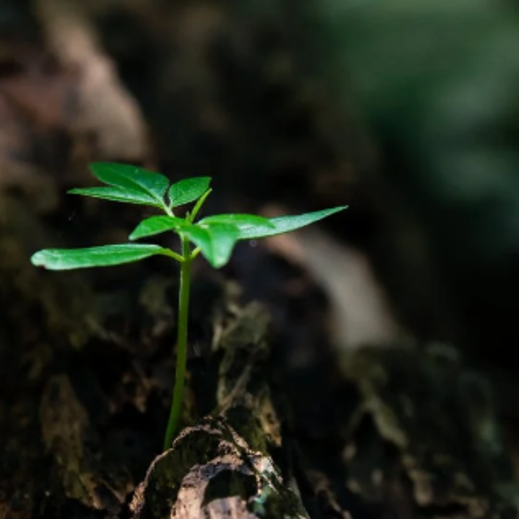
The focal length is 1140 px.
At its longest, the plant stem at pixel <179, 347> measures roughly 4.5cm.
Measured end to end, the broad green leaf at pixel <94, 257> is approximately 2.5cm.
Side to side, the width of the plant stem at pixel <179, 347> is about 0.2cm.
